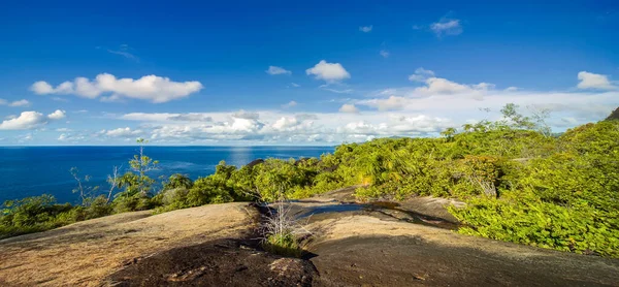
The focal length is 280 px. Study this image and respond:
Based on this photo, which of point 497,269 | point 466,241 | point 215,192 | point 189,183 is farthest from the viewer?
point 189,183

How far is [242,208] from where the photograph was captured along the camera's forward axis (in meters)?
15.2

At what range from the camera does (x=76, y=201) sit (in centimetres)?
4894

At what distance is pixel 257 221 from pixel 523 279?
1018 cm

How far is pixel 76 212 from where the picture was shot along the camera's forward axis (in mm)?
17969

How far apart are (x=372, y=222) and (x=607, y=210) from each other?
6737mm

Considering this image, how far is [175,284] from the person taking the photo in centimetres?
523

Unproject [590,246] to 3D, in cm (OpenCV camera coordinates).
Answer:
(665, 243, 659)

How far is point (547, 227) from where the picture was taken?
7.42 m

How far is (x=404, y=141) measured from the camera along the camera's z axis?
135 feet

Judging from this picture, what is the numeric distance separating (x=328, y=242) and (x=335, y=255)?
7.08ft

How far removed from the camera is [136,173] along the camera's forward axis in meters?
32.6

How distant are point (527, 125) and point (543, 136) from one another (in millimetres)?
7846

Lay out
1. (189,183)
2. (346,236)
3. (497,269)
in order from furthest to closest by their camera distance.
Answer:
(189,183), (346,236), (497,269)

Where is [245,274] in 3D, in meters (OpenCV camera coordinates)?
(-1.32, 2.67, 5.70)

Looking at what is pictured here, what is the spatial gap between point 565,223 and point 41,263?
13126 mm

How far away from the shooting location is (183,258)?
643cm

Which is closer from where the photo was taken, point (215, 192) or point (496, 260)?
point (496, 260)

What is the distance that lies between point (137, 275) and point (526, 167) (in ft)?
56.1

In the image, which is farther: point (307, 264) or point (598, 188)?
point (598, 188)

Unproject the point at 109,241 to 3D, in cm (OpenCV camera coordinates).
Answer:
(-646, 316, 902)

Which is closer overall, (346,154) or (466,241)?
(466,241)

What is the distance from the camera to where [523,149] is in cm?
2411
